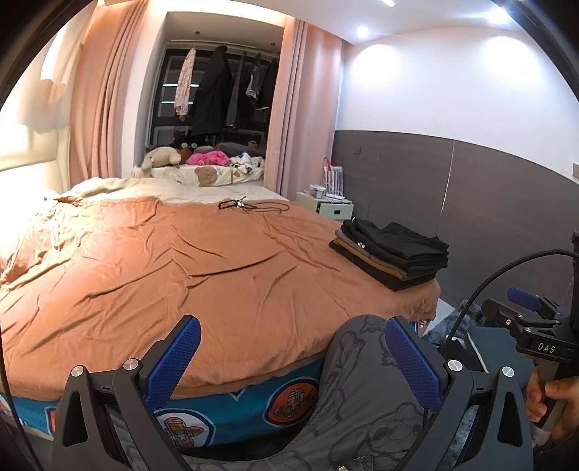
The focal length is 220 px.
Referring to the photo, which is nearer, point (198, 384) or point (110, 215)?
point (198, 384)

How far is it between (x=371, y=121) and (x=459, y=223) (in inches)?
45.89

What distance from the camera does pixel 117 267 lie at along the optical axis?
0.500 metres

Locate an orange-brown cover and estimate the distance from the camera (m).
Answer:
[174,272], 0.547 m

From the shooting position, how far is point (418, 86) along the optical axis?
1.191 metres

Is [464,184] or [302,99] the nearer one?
[464,184]

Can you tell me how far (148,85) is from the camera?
135.5 centimetres

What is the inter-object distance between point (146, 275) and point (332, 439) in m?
0.562

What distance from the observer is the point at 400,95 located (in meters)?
1.351

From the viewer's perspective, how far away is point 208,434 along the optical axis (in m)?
0.341

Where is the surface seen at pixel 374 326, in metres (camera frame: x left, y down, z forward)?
(-0.145, 0.133, 0.360)

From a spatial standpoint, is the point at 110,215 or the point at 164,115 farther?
the point at 164,115

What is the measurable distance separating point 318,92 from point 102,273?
2.157m

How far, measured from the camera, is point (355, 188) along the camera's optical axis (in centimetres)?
196.6

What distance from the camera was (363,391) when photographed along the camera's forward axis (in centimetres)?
25.7

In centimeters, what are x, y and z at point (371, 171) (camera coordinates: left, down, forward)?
(-68.7, -68.5, 178.0)

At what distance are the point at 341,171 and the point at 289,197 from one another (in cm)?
56.2

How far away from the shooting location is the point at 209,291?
48.5 centimetres
